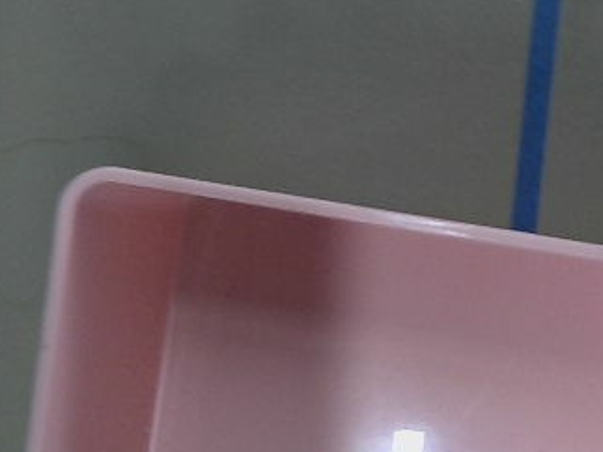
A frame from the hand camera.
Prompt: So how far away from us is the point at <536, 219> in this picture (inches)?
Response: The point at <536, 219> sits about 13.2 inches away.

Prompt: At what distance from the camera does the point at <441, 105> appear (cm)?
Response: About 33.6 centimeters.

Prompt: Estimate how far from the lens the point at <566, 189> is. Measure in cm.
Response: It's about 33.3 centimeters away.

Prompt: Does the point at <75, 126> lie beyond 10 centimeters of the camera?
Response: Yep.

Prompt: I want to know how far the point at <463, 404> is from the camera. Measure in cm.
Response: Roughly 34.2 centimeters.

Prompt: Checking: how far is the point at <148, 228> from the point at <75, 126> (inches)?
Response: Best guess: 2.7 inches.

